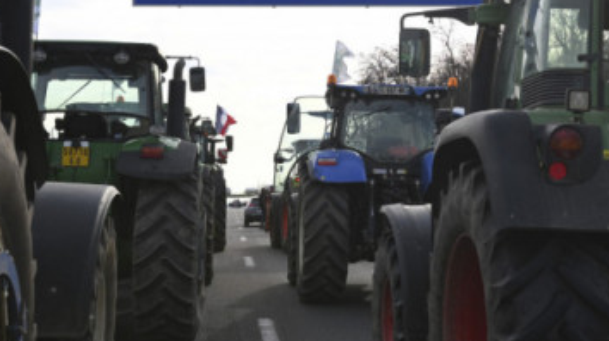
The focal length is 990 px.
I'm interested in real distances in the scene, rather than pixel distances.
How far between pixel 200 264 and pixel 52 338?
4.31 metres

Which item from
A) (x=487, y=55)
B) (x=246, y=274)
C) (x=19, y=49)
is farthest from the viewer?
(x=246, y=274)

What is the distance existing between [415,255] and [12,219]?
3.18 m

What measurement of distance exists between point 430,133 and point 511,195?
344 inches

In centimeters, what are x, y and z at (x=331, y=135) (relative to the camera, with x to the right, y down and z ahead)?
(33, -45, 1245)

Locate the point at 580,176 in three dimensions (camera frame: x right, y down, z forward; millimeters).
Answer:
(983, 21, 3544)

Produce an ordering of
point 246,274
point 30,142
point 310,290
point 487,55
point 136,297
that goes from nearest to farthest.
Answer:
point 30,142 → point 487,55 → point 136,297 → point 310,290 → point 246,274

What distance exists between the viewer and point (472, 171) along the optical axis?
13.1 feet

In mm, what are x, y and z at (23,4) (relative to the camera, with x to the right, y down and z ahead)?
(-1086, -641, 3782)

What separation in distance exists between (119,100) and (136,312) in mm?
2087

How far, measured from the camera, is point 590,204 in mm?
3484

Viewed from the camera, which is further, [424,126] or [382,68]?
[382,68]

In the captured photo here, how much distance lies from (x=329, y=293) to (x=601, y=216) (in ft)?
24.0

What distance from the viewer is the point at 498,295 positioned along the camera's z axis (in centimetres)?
349

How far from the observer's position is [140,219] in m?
7.56

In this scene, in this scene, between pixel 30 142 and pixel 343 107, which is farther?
pixel 343 107

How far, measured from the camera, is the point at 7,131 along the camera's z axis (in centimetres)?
261

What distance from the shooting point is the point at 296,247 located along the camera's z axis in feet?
39.1

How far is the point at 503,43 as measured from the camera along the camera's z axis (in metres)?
5.22

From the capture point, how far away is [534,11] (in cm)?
451

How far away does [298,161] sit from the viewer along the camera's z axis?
12.6 m

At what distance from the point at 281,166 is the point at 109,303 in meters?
15.2

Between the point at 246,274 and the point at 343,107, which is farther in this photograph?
the point at 246,274
